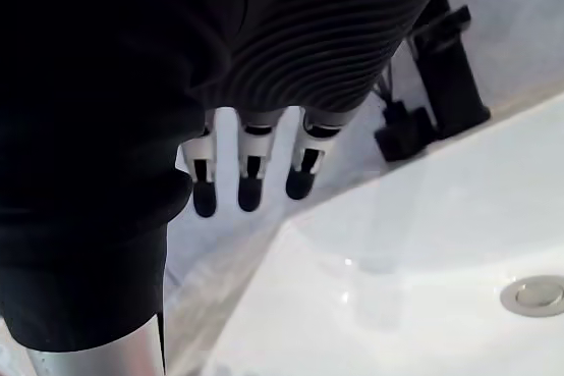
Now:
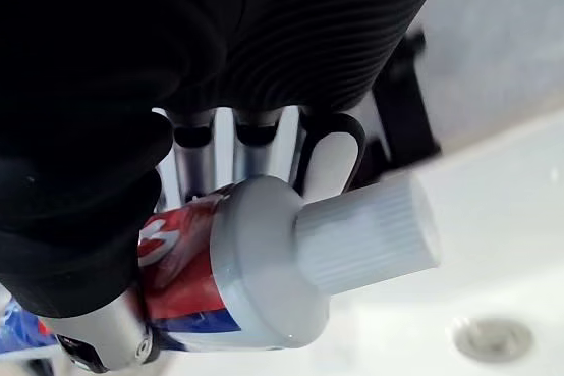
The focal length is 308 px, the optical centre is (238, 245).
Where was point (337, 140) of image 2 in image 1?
moved
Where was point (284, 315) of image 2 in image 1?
moved
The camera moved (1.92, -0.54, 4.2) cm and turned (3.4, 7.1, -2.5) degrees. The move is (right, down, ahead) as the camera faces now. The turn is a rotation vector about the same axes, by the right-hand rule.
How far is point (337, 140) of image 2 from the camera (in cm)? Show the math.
Match in image 1: it moved, so can't triangulate
Depth ≈ 10.0 cm
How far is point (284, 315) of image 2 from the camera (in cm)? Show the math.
Match in image 1: it moved, so can't triangulate
Depth ≈ 8.5 cm
